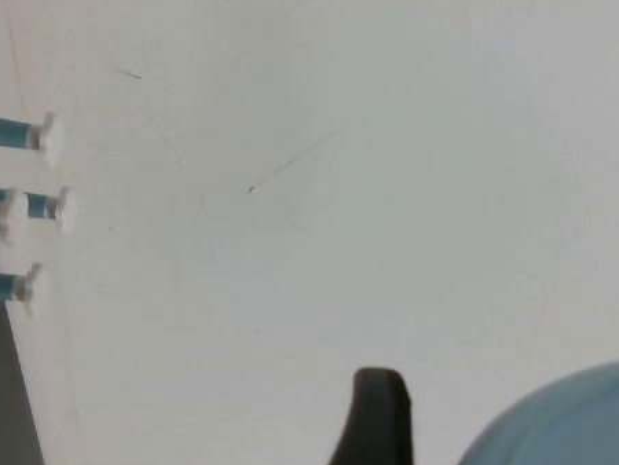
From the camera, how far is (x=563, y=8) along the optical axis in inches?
22.97

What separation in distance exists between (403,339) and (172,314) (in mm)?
243

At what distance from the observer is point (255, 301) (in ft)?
2.798

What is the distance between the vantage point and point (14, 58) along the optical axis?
0.711 metres

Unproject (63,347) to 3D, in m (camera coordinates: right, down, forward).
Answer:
(-0.273, 0.128, 0.941)

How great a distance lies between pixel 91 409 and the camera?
997 mm

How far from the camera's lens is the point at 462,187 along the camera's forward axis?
698mm

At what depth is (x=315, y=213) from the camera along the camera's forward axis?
2.523 feet

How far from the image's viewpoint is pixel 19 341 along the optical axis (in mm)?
937

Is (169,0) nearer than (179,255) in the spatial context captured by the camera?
Yes

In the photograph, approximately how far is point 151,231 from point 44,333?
0.698ft

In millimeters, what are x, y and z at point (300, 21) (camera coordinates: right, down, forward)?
(-7, -164, 648)

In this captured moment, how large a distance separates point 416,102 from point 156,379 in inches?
18.38

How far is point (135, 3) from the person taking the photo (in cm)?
66.0

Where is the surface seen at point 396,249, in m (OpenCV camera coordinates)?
(0.081, 0.016, 0.774)

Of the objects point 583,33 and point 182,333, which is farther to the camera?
point 182,333

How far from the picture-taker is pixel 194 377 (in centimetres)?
93.6

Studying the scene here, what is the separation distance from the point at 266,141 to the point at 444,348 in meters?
0.268

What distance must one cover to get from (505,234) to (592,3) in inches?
8.25

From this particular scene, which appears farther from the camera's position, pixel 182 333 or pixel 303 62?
pixel 182 333

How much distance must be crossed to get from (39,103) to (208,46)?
0.171 metres
